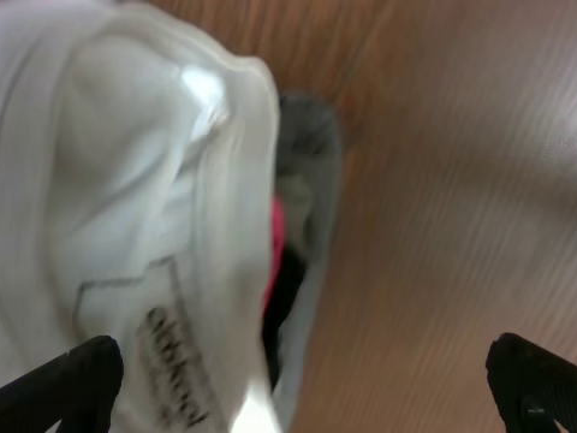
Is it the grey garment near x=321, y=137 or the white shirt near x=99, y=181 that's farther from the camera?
the grey garment
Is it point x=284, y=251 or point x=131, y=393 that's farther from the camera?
point x=284, y=251
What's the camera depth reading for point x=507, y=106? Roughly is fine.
about 0.19 m
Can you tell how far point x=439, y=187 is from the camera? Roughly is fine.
about 0.20 m
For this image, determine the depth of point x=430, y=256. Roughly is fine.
about 0.21 m
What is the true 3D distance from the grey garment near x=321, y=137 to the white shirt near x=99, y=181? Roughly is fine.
about 0.10 m
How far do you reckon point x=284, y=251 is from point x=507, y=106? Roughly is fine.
about 0.13 m
